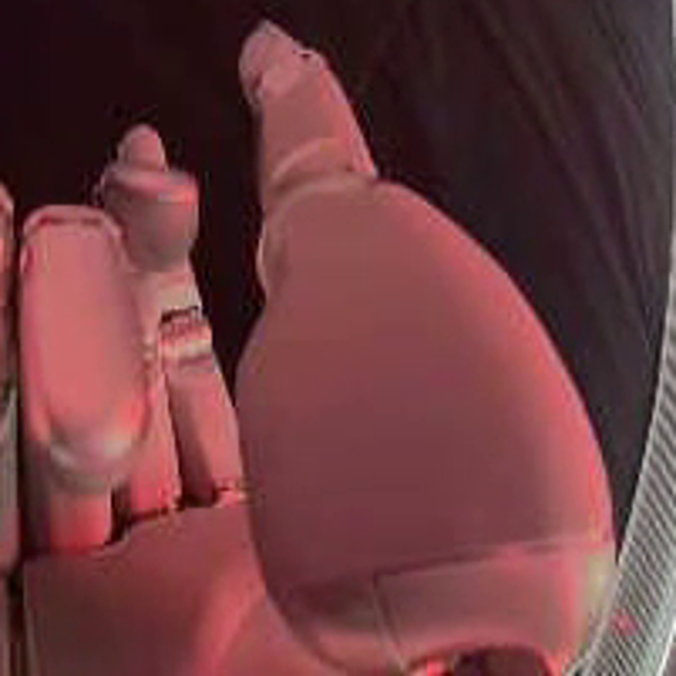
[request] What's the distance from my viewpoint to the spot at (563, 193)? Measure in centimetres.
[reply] Roughly 109.5 centimetres from the viewpoint.
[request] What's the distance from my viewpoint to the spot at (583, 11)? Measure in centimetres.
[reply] Roughly 128.1 centimetres from the viewpoint.
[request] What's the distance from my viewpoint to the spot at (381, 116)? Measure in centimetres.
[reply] Roughly 73.9 centimetres from the viewpoint.
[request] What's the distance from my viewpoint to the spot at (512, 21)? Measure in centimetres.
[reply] Roughly 101.1 centimetres from the viewpoint.
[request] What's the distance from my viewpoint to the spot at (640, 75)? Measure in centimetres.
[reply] Roughly 153.9 centimetres from the viewpoint.
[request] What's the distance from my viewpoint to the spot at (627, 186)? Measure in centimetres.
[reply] Roughly 133.5 centimetres from the viewpoint.
